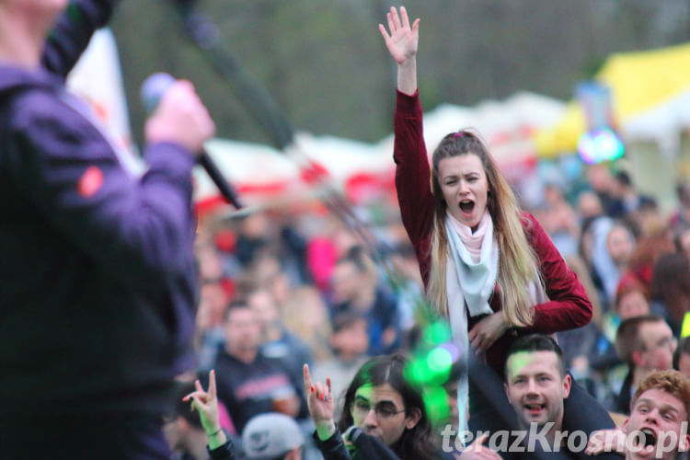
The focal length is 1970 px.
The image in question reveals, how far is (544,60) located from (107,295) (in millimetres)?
73040

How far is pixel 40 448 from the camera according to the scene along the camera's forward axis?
384 cm

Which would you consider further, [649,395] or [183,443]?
[183,443]

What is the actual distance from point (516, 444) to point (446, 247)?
719mm

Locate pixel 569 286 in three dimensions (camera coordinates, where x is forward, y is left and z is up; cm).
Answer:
(691, -79, -20)

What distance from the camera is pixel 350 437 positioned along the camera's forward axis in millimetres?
7437

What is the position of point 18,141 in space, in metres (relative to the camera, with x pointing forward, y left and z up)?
(3.56, 0.59, 0.16)

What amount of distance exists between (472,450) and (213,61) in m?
2.53

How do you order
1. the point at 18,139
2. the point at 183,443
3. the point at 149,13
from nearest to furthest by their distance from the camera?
1. the point at 18,139
2. the point at 183,443
3. the point at 149,13

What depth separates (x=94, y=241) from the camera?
11.8 ft

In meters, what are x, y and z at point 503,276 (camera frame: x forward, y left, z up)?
(6.71, -0.54, -0.16)

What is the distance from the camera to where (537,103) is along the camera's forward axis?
5219 cm

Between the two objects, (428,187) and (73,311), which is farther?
(428,187)

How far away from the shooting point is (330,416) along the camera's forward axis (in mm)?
6957

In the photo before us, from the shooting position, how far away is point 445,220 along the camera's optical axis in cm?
691

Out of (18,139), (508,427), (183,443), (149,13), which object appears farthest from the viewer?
(149,13)

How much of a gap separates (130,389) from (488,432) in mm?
3050

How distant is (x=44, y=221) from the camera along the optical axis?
3746 mm

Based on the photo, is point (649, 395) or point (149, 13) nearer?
point (649, 395)

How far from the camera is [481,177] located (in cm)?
685

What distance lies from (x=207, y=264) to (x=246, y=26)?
151 ft

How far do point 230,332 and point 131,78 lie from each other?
50.5m

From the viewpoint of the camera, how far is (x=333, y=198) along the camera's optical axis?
510cm
